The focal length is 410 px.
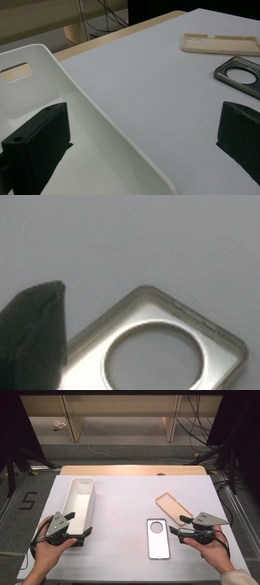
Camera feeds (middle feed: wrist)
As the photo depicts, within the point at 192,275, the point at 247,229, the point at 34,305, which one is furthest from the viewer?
the point at 247,229

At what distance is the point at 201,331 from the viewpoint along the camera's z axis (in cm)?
23.2

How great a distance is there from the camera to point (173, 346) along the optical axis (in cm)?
22.7

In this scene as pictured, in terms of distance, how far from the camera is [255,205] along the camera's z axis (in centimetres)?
31.9

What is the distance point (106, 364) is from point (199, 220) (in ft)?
0.479

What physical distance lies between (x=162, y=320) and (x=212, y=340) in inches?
1.25

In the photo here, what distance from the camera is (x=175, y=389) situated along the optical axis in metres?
0.208

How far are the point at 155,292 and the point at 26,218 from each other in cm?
13.7

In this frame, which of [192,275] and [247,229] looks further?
[247,229]

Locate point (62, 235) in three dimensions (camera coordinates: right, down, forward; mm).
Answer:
(-51, -44, 310)

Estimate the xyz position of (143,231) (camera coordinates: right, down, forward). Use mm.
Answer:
(11, -47, 305)

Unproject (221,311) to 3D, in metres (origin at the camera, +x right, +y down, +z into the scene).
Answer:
(0.056, 0.011, 0.243)

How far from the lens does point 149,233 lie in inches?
11.93

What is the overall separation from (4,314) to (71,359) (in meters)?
0.146

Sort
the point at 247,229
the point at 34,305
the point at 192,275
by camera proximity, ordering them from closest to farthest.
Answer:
the point at 34,305
the point at 192,275
the point at 247,229

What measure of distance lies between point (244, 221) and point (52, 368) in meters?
0.247

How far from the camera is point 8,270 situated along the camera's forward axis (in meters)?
0.286

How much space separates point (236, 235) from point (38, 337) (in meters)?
0.240

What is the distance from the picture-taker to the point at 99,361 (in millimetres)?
223

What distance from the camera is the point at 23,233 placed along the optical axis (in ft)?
1.034

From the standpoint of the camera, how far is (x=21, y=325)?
7.8 cm
